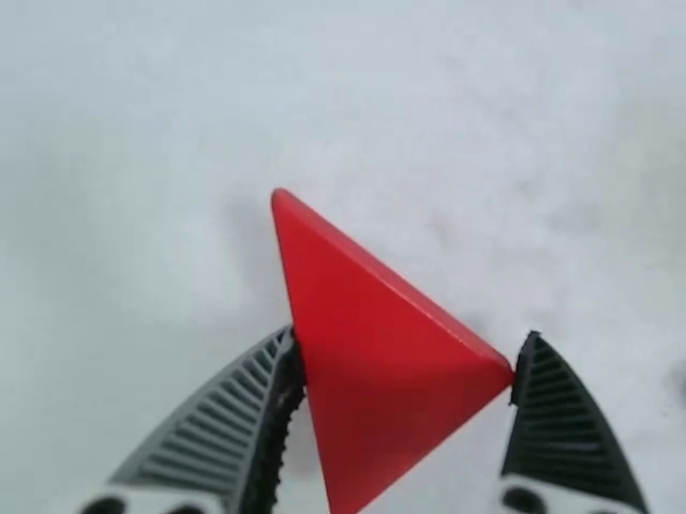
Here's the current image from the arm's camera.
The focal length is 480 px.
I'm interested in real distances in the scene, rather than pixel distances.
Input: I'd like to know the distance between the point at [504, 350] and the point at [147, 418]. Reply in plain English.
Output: Straight-line distance, the point at [504, 350] to the point at [147, 418]: 11.7 cm.
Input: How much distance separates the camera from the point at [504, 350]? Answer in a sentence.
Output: The estimated depth of the point at [504, 350] from the camera is 14.0 cm.
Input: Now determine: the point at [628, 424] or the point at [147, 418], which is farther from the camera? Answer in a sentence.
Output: When the point at [628, 424] and the point at [147, 418] are compared by camera distance, the farther is the point at [147, 418].
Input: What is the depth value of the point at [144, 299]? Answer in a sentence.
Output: The estimated depth of the point at [144, 299] from the camera is 15.1 cm.
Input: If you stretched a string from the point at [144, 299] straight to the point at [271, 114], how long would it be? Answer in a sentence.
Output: The real-world distance between the point at [144, 299] and the point at [271, 114] is approximately 7.0 cm.
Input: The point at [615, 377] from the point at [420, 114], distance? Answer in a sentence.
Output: The distance of the point at [615, 377] from the point at [420, 114] is about 9.2 cm.
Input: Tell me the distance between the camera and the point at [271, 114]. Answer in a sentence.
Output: Measured from the camera, the point at [271, 114] is 13.1 cm away.
